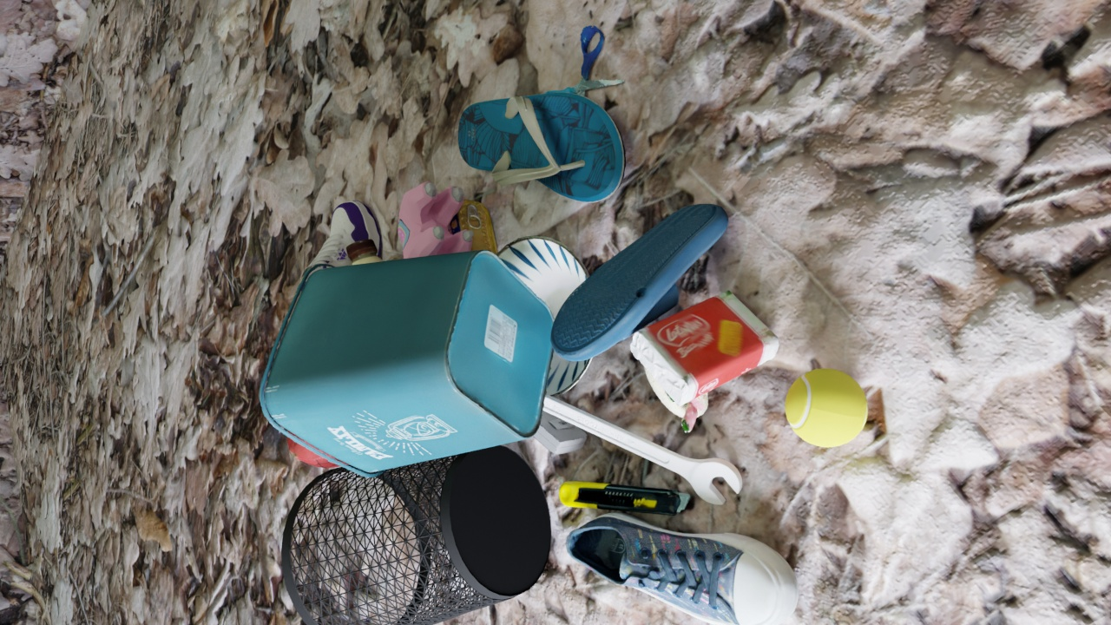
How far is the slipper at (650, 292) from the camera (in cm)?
76.0
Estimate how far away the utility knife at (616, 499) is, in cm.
83.0
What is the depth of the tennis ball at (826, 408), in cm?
66.4
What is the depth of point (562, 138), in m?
0.908
